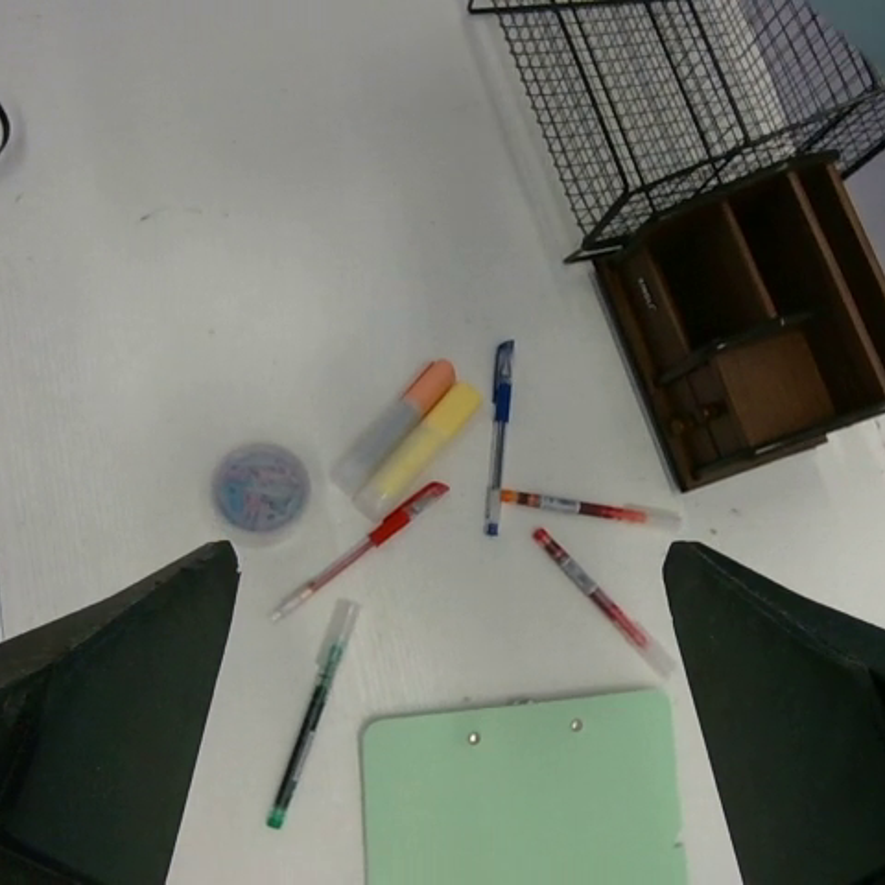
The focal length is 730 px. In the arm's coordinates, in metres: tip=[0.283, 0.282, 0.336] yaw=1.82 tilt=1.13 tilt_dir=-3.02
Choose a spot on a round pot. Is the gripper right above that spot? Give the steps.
Round pot: at (260, 489)
Where the gripper would land: (315, 622)
Error right in the image ~ -0.039 m
Error up in the image ~ 0.076 m
Image right, in the arm's axes = (cos(yaw), sin(yaw)) = (cos(1.82), sin(1.82)) = (-0.247, 0.969)
Image up, in the arm's axes = (-sin(yaw), cos(yaw)) = (-0.969, -0.247)
Move = error right * image right + error up * image up = -0.039 * (-0.247, 0.969) + 0.076 * (-0.969, -0.247) = (-0.064, -0.057) m
Goal = tip + move = (0.283, 0.282) + (-0.064, -0.057) = (0.219, 0.225) m
Length of the move = sqrt((-0.064)**2 + (-0.057)**2) = 0.086 m
Lined up (within 0.02 m)? 0.086 >= 0.02, so no
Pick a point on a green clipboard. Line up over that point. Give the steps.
Green clipboard: at (524, 784)
Where the gripper would land: (315, 622)
Error right in the image ~ 0.140 m
Error up in the image ~ -0.105 m
Image right, in the arm's axes = (cos(yaw), sin(yaw)) = (cos(1.82), sin(1.82)) = (-0.247, 0.969)
Image up, in the arm's axes = (-sin(yaw), cos(yaw)) = (-0.969, -0.247)
Move = error right * image right + error up * image up = 0.140 * (-0.247, 0.969) + (-0.105) * (-0.969, -0.247) = (0.067, 0.162) m
Goal = tip + move = (0.283, 0.282) + (0.067, 0.162) = (0.350, 0.444) m
Length of the move = sqrt(0.067**2 + 0.162**2) = 0.175 m
Lined up before moving (within 0.02 m)? 0.175 >= 0.02, so no
